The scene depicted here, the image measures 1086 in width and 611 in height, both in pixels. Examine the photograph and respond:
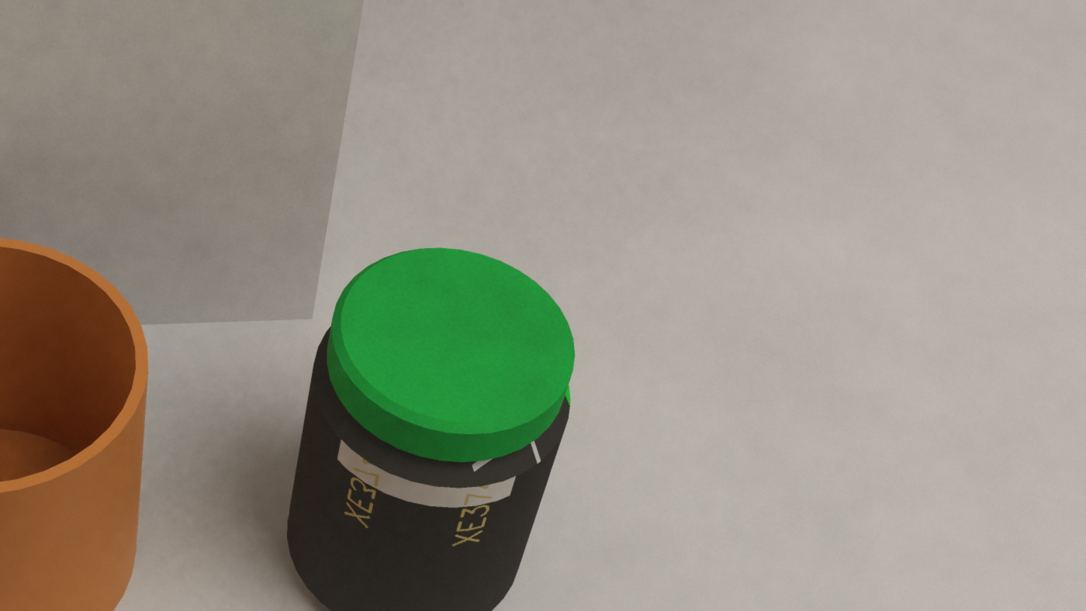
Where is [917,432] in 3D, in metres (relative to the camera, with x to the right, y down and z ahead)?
(0.121, 0.041, 0.601)

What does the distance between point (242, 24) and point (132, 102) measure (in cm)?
3.9

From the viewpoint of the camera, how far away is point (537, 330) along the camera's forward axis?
46.8 centimetres

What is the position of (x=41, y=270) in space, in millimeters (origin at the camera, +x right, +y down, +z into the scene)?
(-129, -9, 476)

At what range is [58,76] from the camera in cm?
48.7

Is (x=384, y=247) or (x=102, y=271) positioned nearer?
(x=102, y=271)

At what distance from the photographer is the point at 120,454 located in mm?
447

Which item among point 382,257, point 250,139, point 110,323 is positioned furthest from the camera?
point 382,257

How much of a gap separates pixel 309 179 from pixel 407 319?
0.296ft

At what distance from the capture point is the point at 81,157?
1.673ft

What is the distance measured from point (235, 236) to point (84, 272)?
80 millimetres

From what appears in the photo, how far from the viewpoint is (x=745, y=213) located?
655mm

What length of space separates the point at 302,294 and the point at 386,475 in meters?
0.131

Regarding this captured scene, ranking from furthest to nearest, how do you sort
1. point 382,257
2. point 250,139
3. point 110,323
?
1. point 382,257
2. point 250,139
3. point 110,323

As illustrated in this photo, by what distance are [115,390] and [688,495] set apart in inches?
7.00

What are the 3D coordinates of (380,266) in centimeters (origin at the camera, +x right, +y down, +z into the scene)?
(-4.1, -1.0, 47.2)

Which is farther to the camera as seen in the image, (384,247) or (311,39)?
(384,247)

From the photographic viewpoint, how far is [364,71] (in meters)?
0.666

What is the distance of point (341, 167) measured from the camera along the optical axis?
2.067ft

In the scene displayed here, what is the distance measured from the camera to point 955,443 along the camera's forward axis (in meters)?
0.600

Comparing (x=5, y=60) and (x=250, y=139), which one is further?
(x=250, y=139)

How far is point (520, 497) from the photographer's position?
0.472 meters

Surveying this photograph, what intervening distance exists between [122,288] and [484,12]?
21.1 cm
